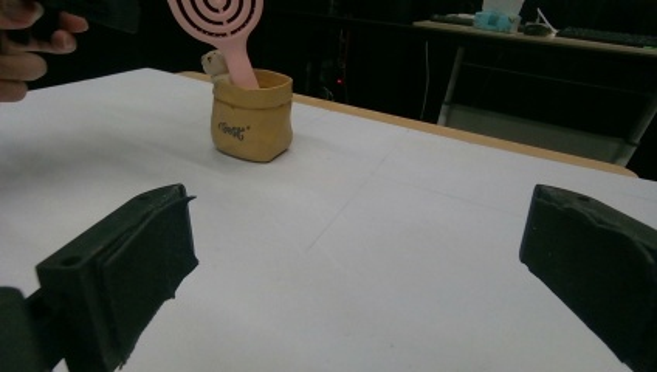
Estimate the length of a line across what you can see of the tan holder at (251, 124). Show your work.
Actual span ≈ 7.6 cm
Edge pixels: (213, 116), (290, 116)
Span in pixels = 290 - 213 = 77 px
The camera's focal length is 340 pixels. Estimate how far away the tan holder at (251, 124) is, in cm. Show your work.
Distance = focal length * actual span / span in pixels = 340 * 7.6 / 77 = 33.6 cm
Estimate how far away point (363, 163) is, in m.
0.36
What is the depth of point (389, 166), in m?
0.35
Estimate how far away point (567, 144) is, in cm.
145.5
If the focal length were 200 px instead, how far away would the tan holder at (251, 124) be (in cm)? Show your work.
Distance = focal length * actual span / span in pixels = 200 * 7.6 / 77 = 19.7 cm
